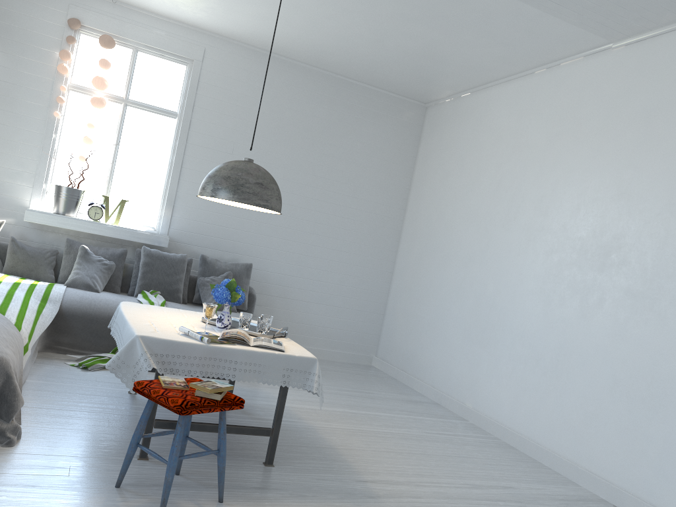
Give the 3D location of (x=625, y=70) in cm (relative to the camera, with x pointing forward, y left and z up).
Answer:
(495, -243, 164)

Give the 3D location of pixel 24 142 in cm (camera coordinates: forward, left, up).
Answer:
(632, 338, 132)

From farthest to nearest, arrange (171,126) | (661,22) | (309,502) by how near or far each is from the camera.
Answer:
1. (171,126)
2. (661,22)
3. (309,502)

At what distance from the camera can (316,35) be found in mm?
6331

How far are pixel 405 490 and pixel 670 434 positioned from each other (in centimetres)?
188

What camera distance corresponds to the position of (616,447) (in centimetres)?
436

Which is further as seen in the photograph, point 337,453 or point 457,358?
point 457,358

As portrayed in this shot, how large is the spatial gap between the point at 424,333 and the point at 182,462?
414 centimetres

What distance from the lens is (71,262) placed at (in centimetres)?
613

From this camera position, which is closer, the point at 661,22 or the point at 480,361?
the point at 661,22

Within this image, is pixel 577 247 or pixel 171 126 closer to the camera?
pixel 577 247

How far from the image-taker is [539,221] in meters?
5.58

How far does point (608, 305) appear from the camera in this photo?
467 cm

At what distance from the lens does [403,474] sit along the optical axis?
4.01 metres

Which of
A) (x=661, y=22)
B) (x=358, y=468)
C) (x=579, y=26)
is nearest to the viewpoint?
(x=358, y=468)

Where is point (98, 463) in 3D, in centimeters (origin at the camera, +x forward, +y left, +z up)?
(321, 132, -109)

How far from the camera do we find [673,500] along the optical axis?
3.90 meters

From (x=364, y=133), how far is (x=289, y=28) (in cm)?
191

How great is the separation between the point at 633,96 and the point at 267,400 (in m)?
4.03

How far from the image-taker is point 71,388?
441 cm

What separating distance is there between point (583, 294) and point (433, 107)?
389cm

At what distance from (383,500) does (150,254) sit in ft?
13.0

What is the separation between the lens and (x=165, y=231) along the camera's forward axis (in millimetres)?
6932
